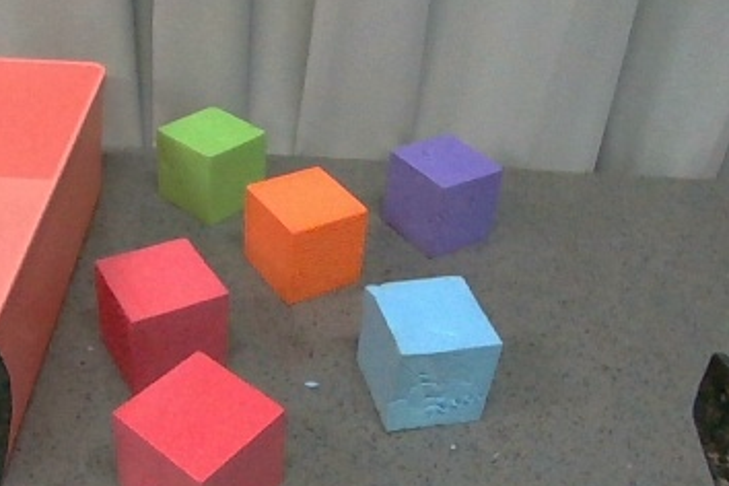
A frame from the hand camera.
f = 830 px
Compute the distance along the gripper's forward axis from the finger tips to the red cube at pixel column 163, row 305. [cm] 29.2 cm forward.
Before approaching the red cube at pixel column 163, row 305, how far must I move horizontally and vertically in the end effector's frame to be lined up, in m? The gripper should go 0.068 m to the left and 0.195 m down.
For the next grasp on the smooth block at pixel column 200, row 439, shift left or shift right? From what I can see, left.
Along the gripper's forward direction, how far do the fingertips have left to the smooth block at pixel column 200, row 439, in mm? Estimated 199 mm.
